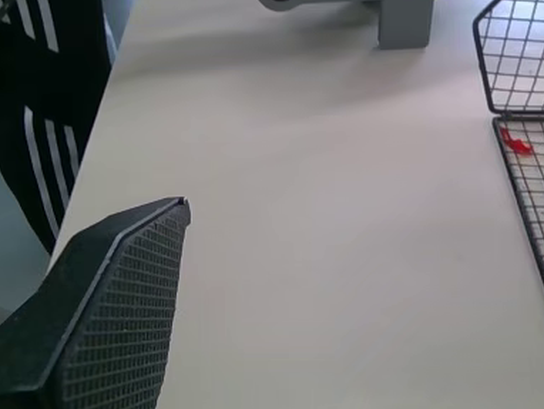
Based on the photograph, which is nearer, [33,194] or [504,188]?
[504,188]

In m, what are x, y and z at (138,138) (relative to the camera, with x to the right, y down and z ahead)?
(-0.087, -0.044, 0.381)

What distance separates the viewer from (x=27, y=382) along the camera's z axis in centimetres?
5.9

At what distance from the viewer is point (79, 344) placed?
6.4cm

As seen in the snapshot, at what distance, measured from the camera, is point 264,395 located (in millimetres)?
238

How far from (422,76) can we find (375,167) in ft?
0.38

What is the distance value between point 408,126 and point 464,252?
113mm

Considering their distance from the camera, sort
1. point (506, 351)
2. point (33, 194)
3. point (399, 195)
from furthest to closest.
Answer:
point (33, 194), point (399, 195), point (506, 351)

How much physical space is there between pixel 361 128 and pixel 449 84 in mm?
89

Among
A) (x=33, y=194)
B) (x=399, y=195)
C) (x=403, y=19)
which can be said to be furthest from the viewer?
(x=33, y=194)

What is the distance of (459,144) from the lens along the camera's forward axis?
0.35m

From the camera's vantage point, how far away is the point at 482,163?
1.104 feet

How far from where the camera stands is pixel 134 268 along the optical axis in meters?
0.08

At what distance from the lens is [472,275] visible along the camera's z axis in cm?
27.5

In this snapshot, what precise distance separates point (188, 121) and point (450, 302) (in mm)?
215

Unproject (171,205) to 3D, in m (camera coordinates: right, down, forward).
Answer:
(-0.016, 0.000, 0.094)

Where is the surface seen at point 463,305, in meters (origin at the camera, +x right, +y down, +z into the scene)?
(0.091, 0.048, 0.262)

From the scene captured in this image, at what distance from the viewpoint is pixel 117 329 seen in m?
0.07

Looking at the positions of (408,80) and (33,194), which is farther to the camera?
(33,194)

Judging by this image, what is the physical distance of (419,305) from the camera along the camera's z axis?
0.867 feet

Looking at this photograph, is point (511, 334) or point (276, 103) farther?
point (276, 103)

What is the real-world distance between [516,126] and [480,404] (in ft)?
0.68
